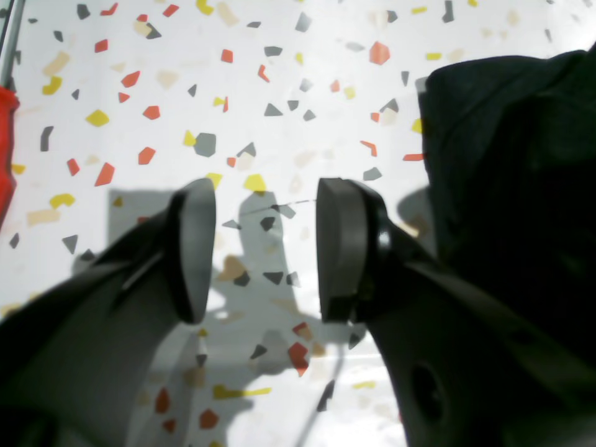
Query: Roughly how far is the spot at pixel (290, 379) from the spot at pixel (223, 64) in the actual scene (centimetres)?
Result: 17.7 cm
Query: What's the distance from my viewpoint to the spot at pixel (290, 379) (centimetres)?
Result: 16.6 cm
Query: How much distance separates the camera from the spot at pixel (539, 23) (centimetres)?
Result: 20.7 cm
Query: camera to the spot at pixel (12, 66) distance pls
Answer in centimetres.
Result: 18.1 cm
